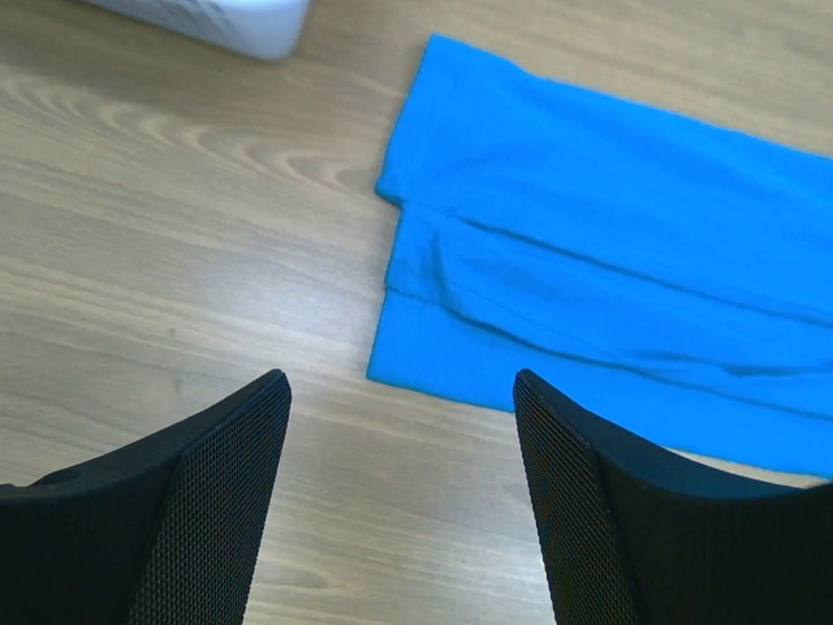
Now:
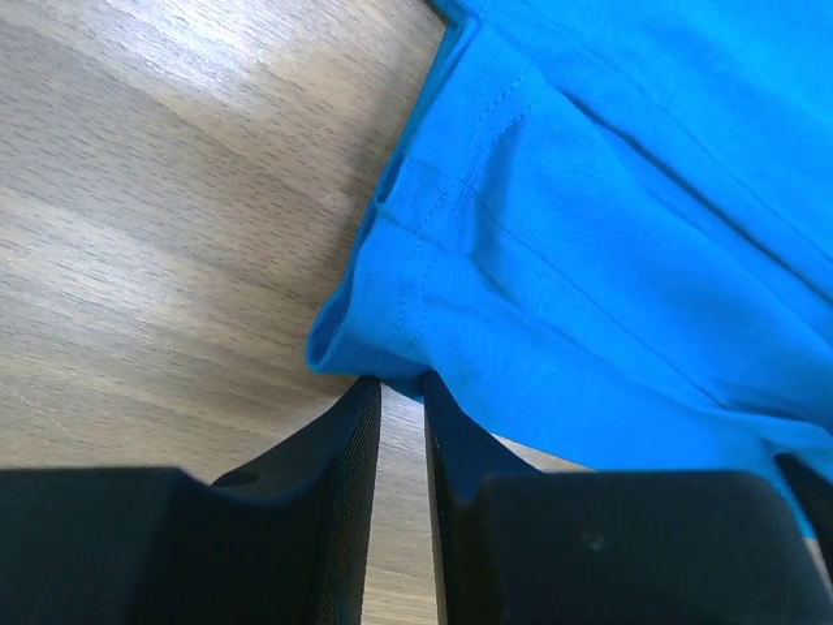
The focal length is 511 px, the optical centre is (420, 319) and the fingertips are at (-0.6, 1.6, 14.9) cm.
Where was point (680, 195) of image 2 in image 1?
[548, 252]
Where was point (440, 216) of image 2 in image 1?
[415, 283]
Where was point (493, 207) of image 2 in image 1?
[440, 274]
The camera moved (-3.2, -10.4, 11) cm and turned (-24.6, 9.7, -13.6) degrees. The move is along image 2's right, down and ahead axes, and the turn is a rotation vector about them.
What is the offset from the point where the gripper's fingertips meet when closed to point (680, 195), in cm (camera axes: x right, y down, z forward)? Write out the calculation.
In image 1: (548, 252)
Lens distortion: small
Corrected for the turn = (548, 252) rotated by (24.6, -9.7, 13.6) degrees = (513, 36)
Parallax in x = 513 - 680 = -167 px
Pixels from centre = 513 - 420 = 93 px
Depth = (focal length * move right - pixels from centre * move ahead) / parallax = (511 * (-3.2) - 93 * 11) / (-167) = (-1635.2 - 1023) / (-167) = -2658.2 / (-167) = 15.9 cm
Right of the camera = (x - centre x) * depth / focal length = (680 - 420) * 15.9 / 511 = 8.1 cm
Down from the camera = (y - centre y) * depth / focal length = (195 - 319) * 15.9 / 511 = -3.9 cm
From the fingertips = (right, down, depth) - fingertips = (8.1, -3.9, 15.9) - (-0.6, 1.6, 14.9) = (8.7, -5.5, 1.0) cm
Between the fingers? no
